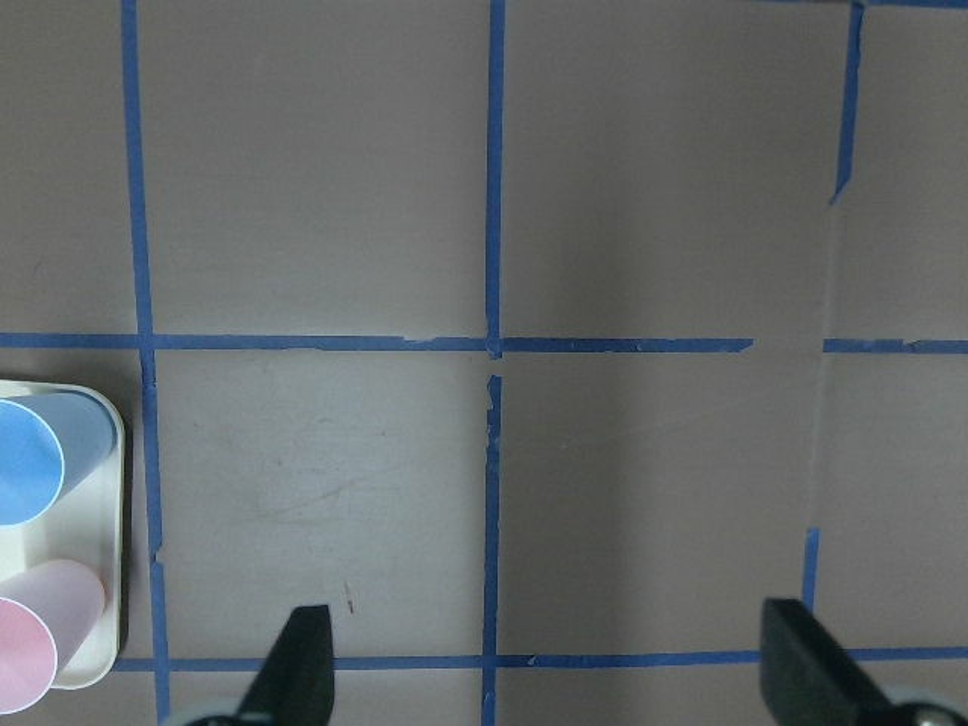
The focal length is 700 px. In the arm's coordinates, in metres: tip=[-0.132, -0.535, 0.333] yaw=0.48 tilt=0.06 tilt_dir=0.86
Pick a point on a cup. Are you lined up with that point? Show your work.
Cup: at (52, 604)
Going straight down, the gripper lands at: (484, 403)
Offset right in the picture ≈ -0.276 m
Offset up in the picture ≈ -0.110 m
Picture right, in the arm's axes = (cos(yaw), sin(yaw)) = (cos(0.48), sin(0.48)) = (0.887, 0.462)
Picture up, in the arm's axes = (-sin(yaw), cos(yaw)) = (-0.462, 0.887)
Move = offset right * picture right + offset up * picture up = -0.276 * (0.887, 0.462) + (-0.110) * (-0.462, 0.887) = (-0.194, -0.225) m
New position = tip + move = (-0.132, -0.535) + (-0.194, -0.225) = (-0.326, -0.760) m
Length of the move = sqrt((-0.194)^2 + (-0.225)^2) = 0.297 m
Lined up (within 0.02 m)? 0.297 >= 0.02, so no
